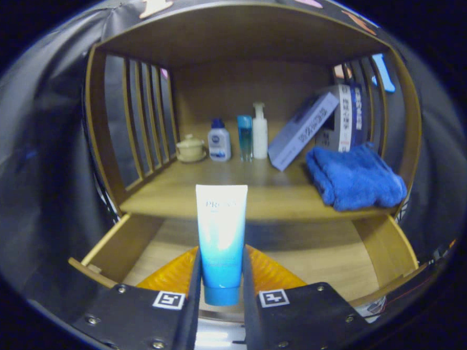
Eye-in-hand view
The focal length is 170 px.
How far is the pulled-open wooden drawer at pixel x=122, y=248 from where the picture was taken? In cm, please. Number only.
25.1
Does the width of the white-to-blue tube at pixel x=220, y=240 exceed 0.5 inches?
Yes
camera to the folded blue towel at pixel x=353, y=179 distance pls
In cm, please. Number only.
20.6
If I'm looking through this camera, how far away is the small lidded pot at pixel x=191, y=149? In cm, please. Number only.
46.7
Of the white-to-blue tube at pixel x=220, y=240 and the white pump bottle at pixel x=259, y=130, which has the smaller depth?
white-to-blue tube
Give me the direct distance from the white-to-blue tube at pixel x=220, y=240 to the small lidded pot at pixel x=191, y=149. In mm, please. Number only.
393
